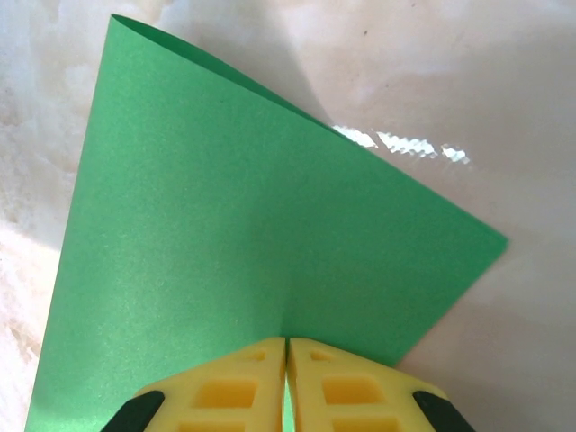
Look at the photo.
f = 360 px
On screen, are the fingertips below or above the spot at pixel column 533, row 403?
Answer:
above
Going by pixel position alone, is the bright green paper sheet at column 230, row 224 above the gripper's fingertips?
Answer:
yes
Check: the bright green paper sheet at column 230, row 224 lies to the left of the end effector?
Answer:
yes
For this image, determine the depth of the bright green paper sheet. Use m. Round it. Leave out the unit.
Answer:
0.08
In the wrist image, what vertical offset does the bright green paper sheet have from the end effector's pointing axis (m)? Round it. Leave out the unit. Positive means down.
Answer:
-0.03
